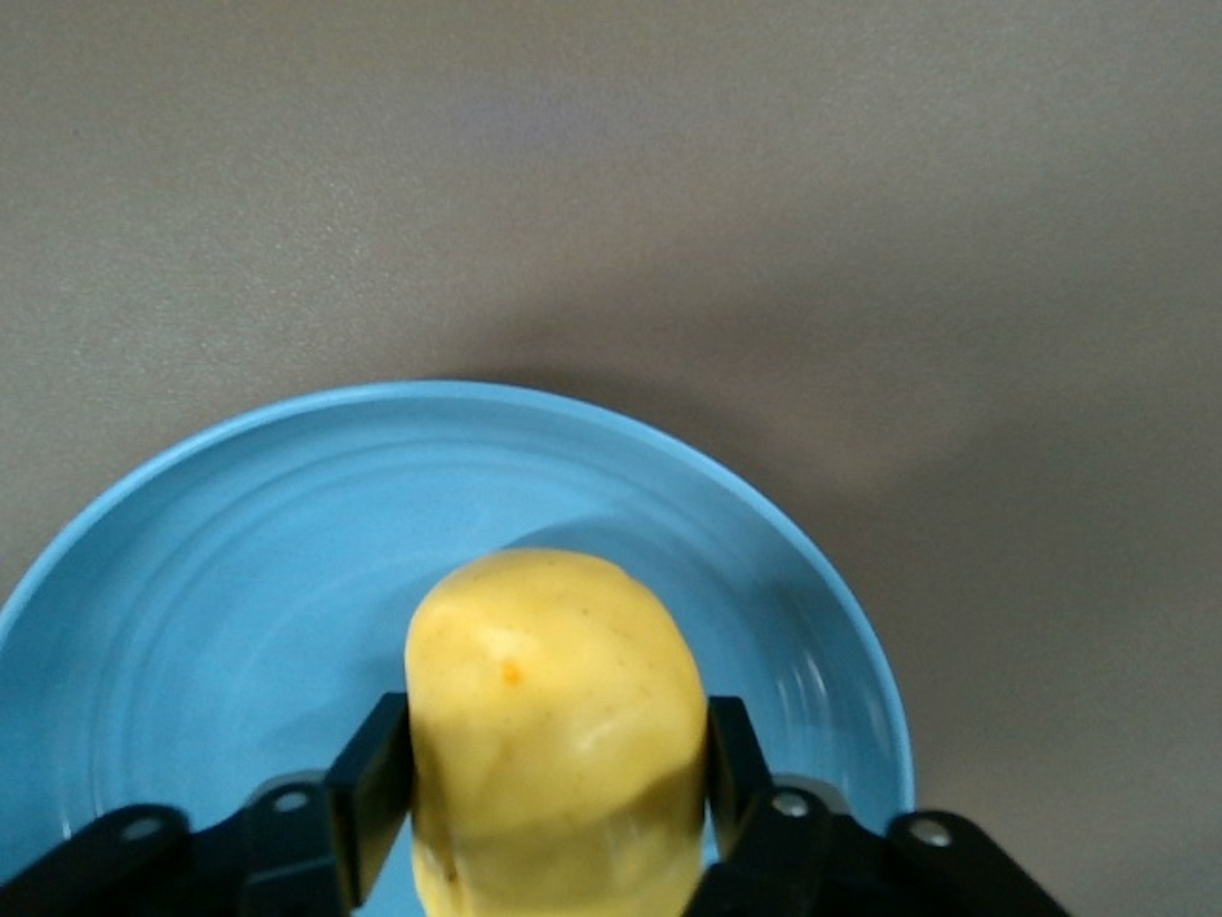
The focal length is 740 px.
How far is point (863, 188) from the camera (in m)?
0.156
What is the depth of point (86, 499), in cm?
16.1
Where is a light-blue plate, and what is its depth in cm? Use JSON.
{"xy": [230, 574], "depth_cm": 15.9}
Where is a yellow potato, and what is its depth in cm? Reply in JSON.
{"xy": [554, 698], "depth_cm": 12.9}
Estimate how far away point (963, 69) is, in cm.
15.3
